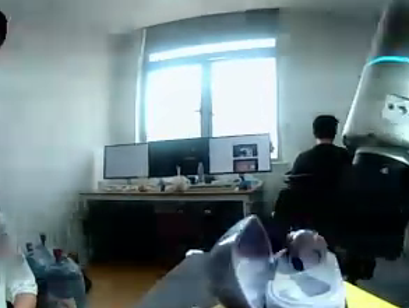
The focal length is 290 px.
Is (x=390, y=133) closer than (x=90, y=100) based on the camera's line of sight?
Yes

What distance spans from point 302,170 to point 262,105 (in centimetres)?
122.2

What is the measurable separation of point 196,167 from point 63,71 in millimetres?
1646

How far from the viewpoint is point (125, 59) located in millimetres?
3410

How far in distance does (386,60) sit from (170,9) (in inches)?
121.00

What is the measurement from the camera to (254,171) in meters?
2.548

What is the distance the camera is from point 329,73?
265.9cm

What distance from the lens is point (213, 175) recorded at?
2676mm

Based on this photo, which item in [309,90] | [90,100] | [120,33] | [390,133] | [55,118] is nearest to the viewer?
[390,133]

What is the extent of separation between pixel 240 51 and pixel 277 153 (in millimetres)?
1172

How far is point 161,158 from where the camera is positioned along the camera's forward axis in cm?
284.1

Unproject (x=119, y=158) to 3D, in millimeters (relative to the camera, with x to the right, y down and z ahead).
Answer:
(-903, 38, 2995)

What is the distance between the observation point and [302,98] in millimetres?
2758

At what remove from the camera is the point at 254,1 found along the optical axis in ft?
8.848

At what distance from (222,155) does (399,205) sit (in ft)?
8.114

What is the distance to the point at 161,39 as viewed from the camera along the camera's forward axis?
331.3cm

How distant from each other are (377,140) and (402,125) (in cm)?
2.4

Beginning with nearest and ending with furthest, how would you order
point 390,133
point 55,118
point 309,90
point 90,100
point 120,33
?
point 390,133 → point 55,118 → point 309,90 → point 90,100 → point 120,33

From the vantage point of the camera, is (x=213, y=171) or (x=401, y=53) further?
(x=213, y=171)

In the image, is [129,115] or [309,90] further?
[129,115]

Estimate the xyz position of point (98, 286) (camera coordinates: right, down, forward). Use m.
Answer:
(-0.995, 1.067, 2.254)

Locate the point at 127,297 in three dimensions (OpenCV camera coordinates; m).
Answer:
(-0.669, 1.056, 2.050)

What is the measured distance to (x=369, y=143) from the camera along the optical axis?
0.205 m
